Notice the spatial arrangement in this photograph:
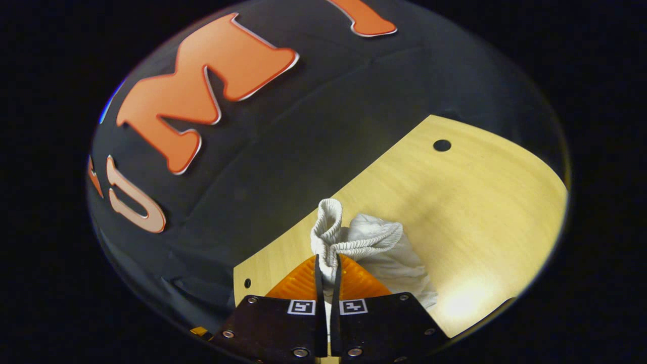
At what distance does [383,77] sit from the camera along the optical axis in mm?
425

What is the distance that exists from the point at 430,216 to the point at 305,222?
0.428 m

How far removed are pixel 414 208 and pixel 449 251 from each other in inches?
6.36

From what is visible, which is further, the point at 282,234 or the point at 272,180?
the point at 282,234

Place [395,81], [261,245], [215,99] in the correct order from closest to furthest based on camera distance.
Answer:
[215,99]
[395,81]
[261,245]

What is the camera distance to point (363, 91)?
44.4 cm

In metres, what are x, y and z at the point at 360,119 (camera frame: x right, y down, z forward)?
(0.121, -0.256, 0.498)

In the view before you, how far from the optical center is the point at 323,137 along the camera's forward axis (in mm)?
495

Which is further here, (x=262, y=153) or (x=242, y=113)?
(x=262, y=153)

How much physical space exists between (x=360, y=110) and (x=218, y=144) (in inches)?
18.32

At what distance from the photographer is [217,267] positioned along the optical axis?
568 mm

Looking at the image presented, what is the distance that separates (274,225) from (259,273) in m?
0.249

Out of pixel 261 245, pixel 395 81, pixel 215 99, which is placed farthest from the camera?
pixel 261 245

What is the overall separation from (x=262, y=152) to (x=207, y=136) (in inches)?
7.30

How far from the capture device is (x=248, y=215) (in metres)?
0.542

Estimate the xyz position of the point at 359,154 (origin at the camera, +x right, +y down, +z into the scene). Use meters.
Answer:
(0.128, -0.132, 0.576)

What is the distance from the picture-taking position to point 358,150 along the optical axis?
1.853ft

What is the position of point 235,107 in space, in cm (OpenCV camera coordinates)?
(-24.0, -24.0, 33.8)

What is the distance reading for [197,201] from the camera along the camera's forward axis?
1.421 feet

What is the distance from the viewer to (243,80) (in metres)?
0.296

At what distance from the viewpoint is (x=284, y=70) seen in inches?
12.58

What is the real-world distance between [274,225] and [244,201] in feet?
0.561

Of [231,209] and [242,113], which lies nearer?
[242,113]
